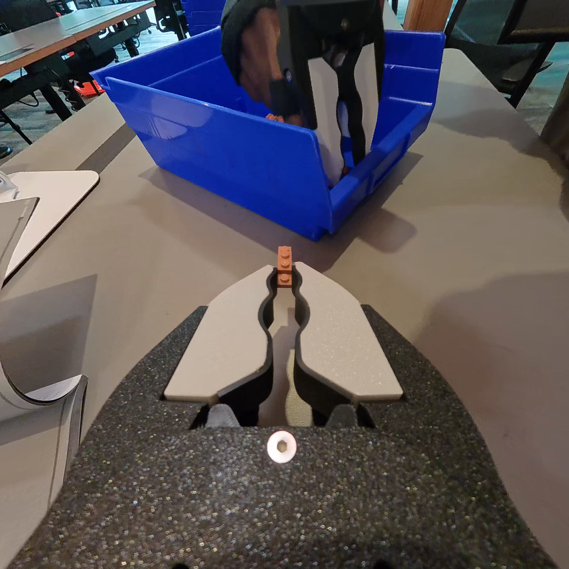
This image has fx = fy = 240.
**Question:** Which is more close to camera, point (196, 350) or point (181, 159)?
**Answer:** Point (196, 350) is nearer the lens.

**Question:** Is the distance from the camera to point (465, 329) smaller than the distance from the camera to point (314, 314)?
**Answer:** nope

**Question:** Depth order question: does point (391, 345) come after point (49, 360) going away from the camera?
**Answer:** nope

